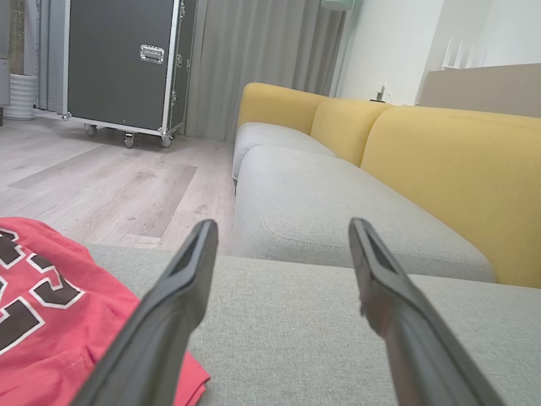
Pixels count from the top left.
### How far into the scene is the spot at [511, 12], counting from the camera? Tell me briefly.
Somewhere near 1.60 metres.

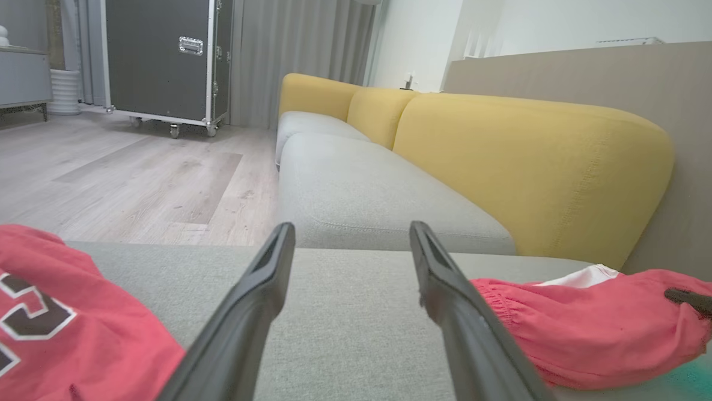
### How far into the scene is the spot at [584, 43], counting from the camera? Tell me briefly.
Somewhere near 1.27 metres.

